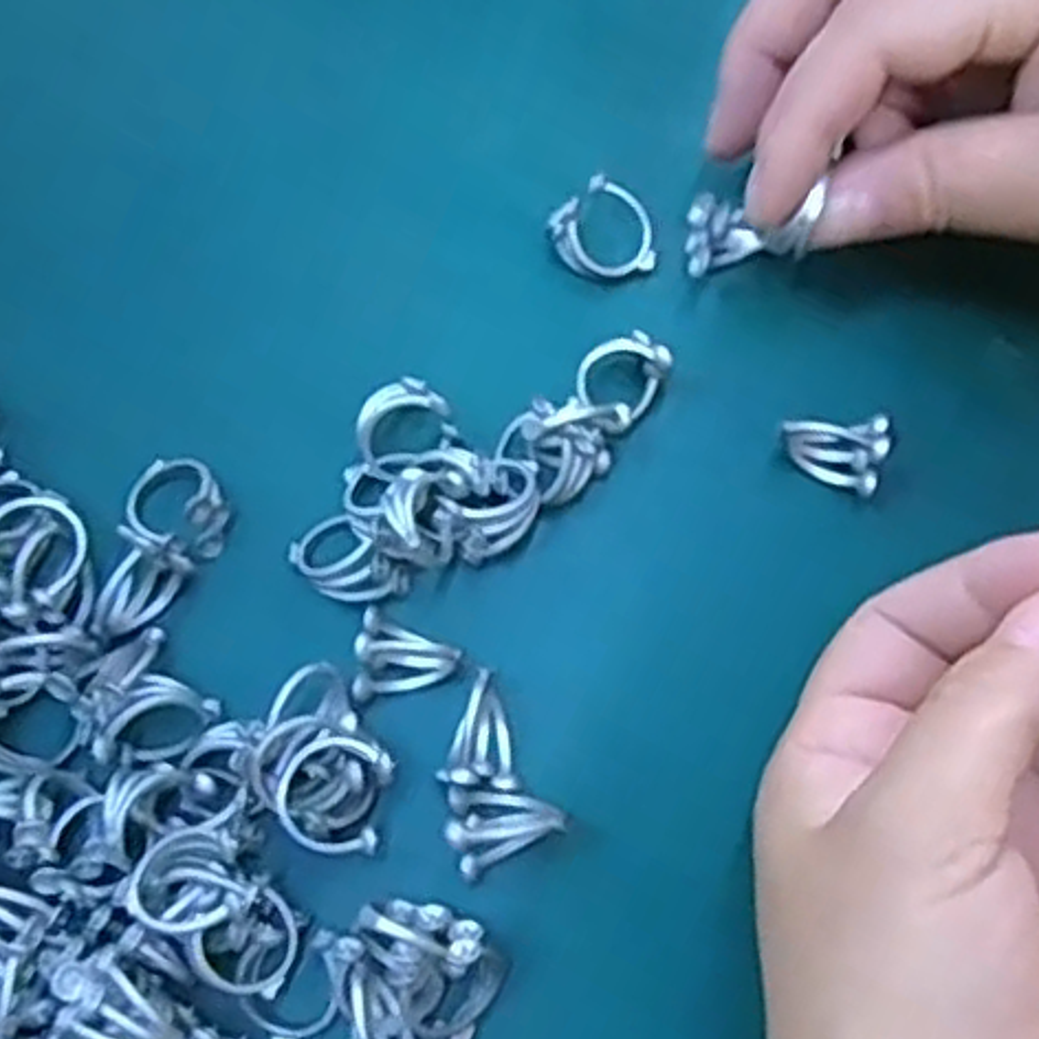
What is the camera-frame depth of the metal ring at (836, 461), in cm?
27.8
